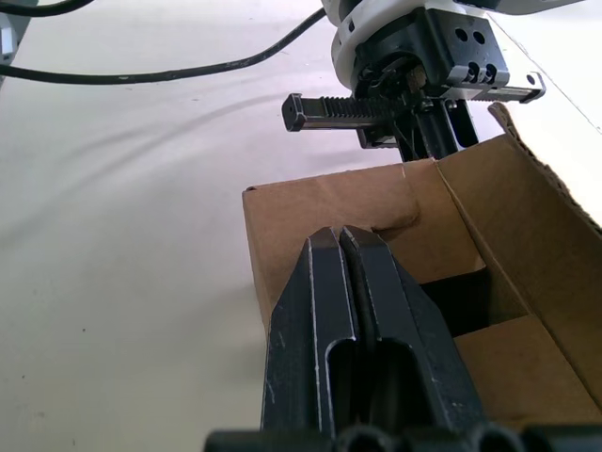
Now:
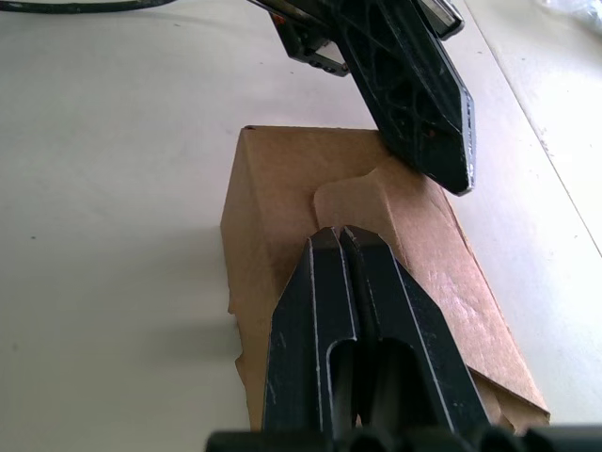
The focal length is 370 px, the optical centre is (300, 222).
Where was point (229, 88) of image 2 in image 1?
[246, 150]
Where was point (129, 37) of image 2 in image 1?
[150, 124]
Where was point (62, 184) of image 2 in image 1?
[103, 273]
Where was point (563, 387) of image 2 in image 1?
out of view
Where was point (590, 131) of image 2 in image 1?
out of view
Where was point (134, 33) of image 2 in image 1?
[154, 119]
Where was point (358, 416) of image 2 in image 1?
on the gripper
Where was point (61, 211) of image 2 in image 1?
[104, 300]
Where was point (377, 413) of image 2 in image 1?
on the gripper
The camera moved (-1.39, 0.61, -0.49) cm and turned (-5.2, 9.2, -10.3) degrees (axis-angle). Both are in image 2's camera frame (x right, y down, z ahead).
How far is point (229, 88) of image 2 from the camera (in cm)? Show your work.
In image 1: (246, 150)
Lens distortion: small
With the camera's turn undone = (246, 150) rotated by (5.2, -9.2, 10.3) degrees = (200, 97)
Shift in x = 200 - 229 = -29 px
Pixels from centre = 200 - 300 = -100 px
Depth = (focal length * move right - pixels from centre * move ahead) / shift = (370 * (-1.39) - (-100) * (-0.49)) / (-29) = (-514.3 - 49) / (-29) = -563.3 / (-29) = 19.4 cm
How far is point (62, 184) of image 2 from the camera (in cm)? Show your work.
In image 1: (103, 273)
Lens distortion: small
With the camera's turn undone = (103, 273) rotated by (5.2, -9.2, 10.3) degrees = (16, 198)
Shift in x = 16 - 62 = -46 px
Pixels from centre = 16 - 300 = -284 px
Depth = (focal length * move right - pixels from centre * move ahead) / shift = (370 * (-1.39) - (-284) * (-0.49)) / (-46) = (-514.3 - 139.16) / (-46) = -653.46 / (-46) = 14.2 cm
